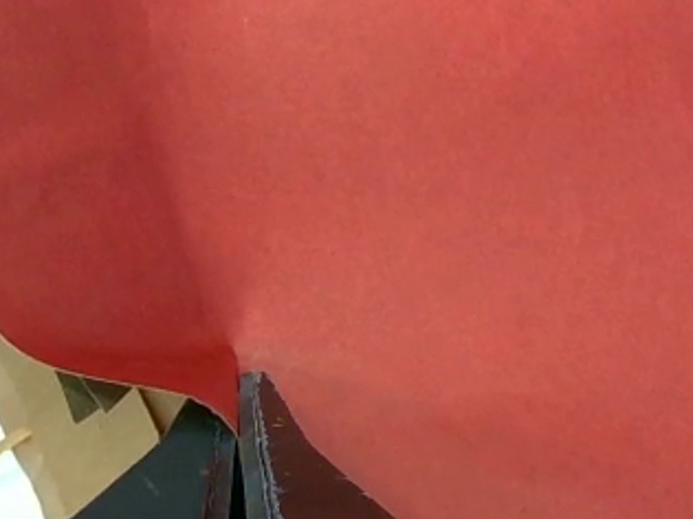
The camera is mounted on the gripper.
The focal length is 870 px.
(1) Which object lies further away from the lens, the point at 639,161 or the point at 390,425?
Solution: The point at 639,161
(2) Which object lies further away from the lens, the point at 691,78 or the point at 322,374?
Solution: The point at 691,78
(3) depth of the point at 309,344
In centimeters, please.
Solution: 14.1 cm
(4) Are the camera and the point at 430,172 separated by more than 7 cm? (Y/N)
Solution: Y
